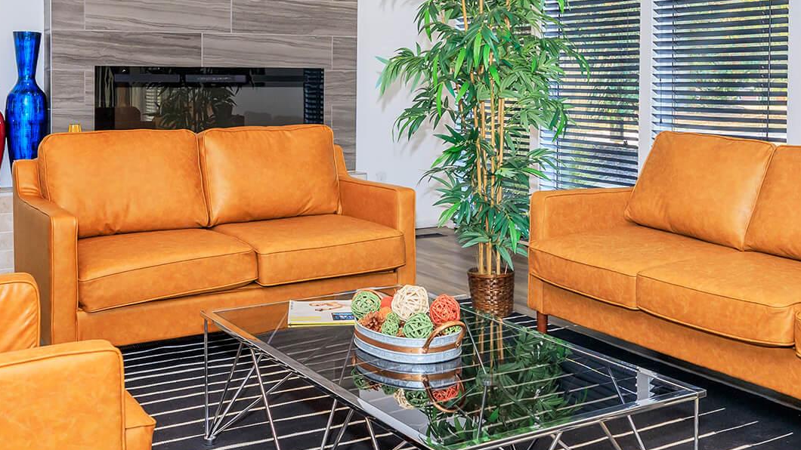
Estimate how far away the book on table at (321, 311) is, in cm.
311.1
